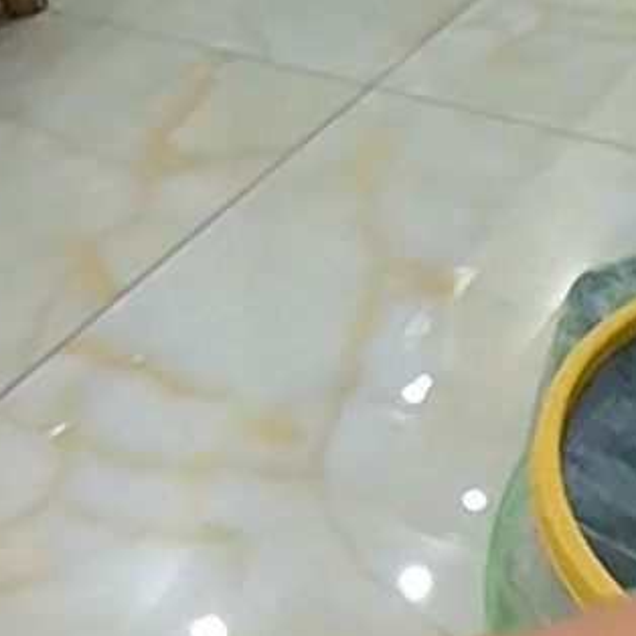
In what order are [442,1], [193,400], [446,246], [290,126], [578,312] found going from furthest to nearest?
1. [442,1]
2. [290,126]
3. [446,246]
4. [193,400]
5. [578,312]

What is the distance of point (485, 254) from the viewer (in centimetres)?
113.8

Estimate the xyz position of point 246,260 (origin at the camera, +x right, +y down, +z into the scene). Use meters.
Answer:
(-0.061, -0.050, 1.215)

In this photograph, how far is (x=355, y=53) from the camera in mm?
1592

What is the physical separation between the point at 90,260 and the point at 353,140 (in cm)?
27.6

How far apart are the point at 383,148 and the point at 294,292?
0.169 metres

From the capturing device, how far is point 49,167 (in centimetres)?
122.6

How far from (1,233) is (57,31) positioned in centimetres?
41.4

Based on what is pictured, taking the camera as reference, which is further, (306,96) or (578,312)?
(306,96)

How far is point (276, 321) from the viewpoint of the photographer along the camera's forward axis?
1.241m

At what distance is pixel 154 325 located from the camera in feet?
3.711

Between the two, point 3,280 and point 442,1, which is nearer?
point 3,280

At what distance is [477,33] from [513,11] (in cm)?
4.6

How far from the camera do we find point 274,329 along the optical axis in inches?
48.83

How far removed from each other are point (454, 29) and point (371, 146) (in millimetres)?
270

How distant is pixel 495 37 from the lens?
1.482 m

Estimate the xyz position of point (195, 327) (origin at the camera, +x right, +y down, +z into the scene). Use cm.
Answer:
(-10.0, 0.7, 116.9)

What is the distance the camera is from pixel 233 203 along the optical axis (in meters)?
1.210

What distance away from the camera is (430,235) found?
3.719 ft

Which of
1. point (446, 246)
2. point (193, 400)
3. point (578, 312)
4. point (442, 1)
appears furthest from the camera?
point (442, 1)

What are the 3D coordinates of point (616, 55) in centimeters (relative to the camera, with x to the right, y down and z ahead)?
(32.1, -28.2, 147.3)

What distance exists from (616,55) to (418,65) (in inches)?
8.44
